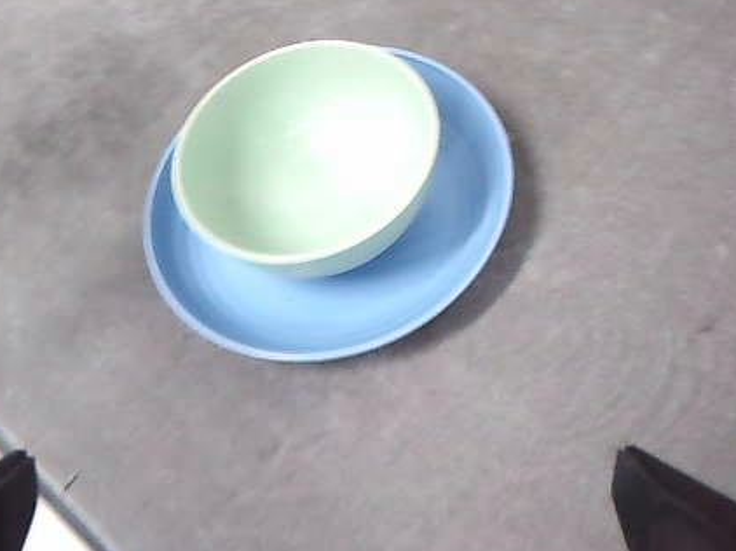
<question>Is my end effector aligned on the bowl seen at [307, 157] inside 4.7 cm?
(1) Yes
(2) No</question>
<answer>1</answer>
<question>What forward distance along the gripper's pointing direction separates the fingertips from the bowl seen at [307, 157]?
(1) 22.4 cm
(2) 33.4 cm
(3) 74.4 cm
(4) 49.9 cm</question>
<answer>2</answer>
